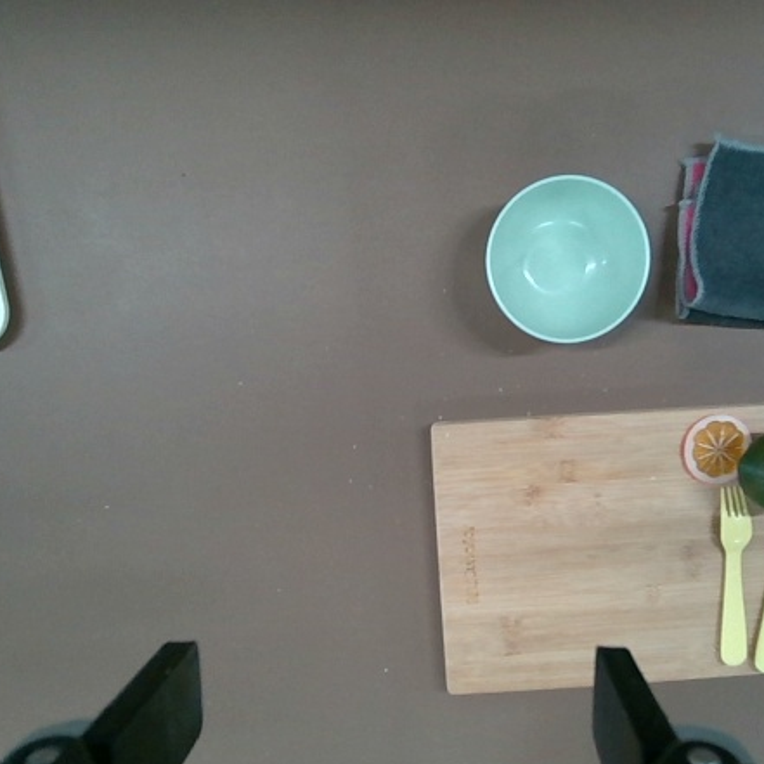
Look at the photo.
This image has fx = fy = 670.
(1) What is the projected distance from the fingertips to the wooden cutting board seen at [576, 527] along the approach direction (centimeters)?
Solution: 38.6 cm.
(2) Which way is the bowl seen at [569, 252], left or right of the gripper jaws?
Solution: Right.
(3) how far is the bowl in front of gripper along the direction its pointing
(in centimeters)
Solution: 37.6 cm.
(4) How much lateral travel brings the tool tip in line with the wooden cutting board (centimeters)?
Solution: Right by 12.1 cm.
